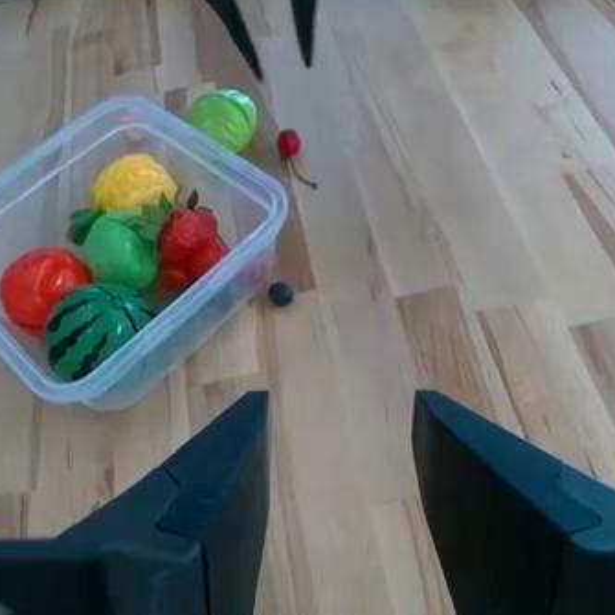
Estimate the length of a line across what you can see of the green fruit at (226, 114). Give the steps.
Actual span ≈ 5.0 cm
Endpoints: (198, 96), (253, 132)
Span in pixels = sqrt((253 - 198)^2 + (132 - 96)^2) = 66 px
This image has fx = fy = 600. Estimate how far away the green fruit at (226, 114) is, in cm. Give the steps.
Distance from the camera = focal length * actual span / span in pixels = 600 * 5.0 / 66 = 45.5 cm
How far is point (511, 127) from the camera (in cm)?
44.5
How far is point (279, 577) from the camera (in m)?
0.294
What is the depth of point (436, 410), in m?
0.096
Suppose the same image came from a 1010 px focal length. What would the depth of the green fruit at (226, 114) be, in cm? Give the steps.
Distance from the camera = focal length * actual span / span in pixels = 1010 * 5.0 / 66 = 76.5 cm
